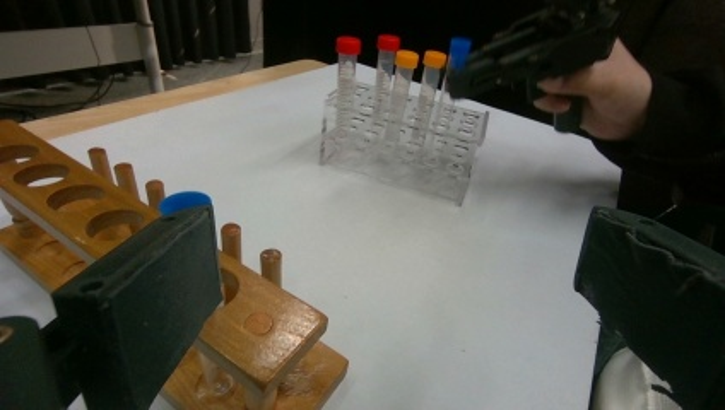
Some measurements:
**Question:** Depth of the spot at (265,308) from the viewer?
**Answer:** The spot at (265,308) is at a depth of 13.9 cm.

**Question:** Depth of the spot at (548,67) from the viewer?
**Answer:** The spot at (548,67) is at a depth of 29.3 cm.

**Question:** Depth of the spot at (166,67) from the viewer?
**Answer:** The spot at (166,67) is at a depth of 218.2 cm.

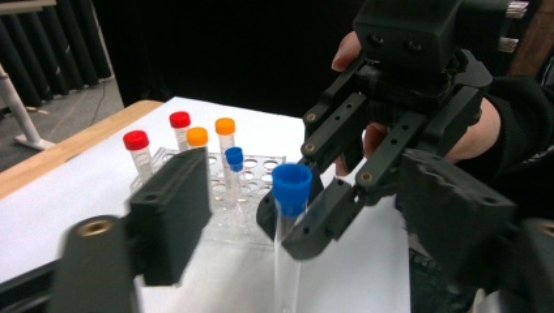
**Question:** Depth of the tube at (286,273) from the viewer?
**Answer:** The tube at (286,273) is at a depth of 13.6 cm.

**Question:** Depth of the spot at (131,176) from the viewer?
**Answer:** The spot at (131,176) is at a depth of 41.1 cm.

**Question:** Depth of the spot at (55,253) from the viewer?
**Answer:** The spot at (55,253) is at a depth of 30.0 cm.

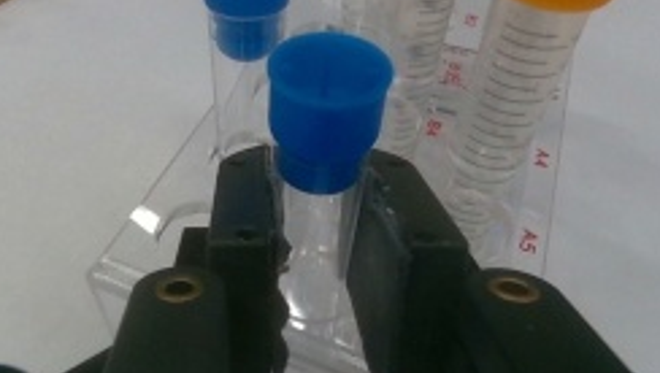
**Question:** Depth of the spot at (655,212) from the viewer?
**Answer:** The spot at (655,212) is at a depth of 22.2 cm.

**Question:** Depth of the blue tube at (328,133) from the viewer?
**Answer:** The blue tube at (328,133) is at a depth of 6.6 cm.

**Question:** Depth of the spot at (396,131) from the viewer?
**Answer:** The spot at (396,131) is at a depth of 13.7 cm.

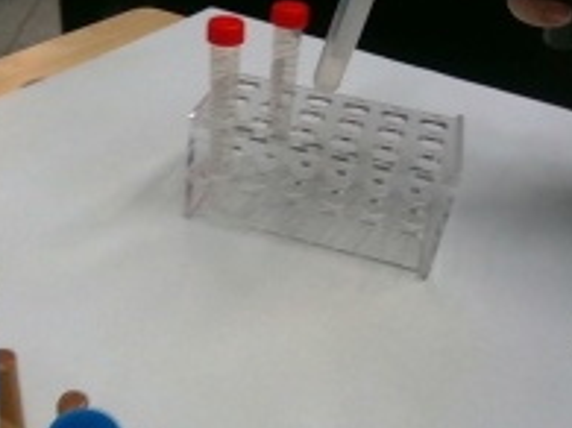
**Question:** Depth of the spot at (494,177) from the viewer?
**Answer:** The spot at (494,177) is at a depth of 50.1 cm.

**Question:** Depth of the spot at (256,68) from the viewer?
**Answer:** The spot at (256,68) is at a depth of 61.1 cm.

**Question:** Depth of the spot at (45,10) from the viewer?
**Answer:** The spot at (45,10) is at a depth of 231.5 cm.

